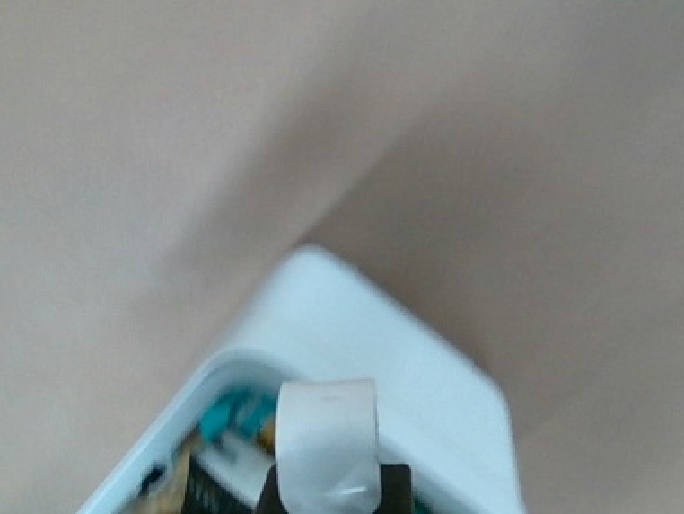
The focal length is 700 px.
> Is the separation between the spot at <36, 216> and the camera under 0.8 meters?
yes
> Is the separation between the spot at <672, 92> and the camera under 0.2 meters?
no
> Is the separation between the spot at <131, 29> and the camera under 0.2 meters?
no
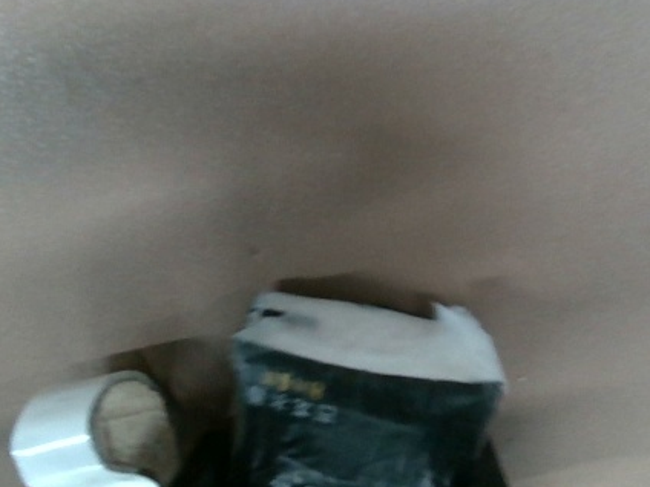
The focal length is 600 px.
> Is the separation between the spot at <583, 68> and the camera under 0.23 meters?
yes
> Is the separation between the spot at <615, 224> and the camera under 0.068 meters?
no
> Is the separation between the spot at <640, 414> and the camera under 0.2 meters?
yes
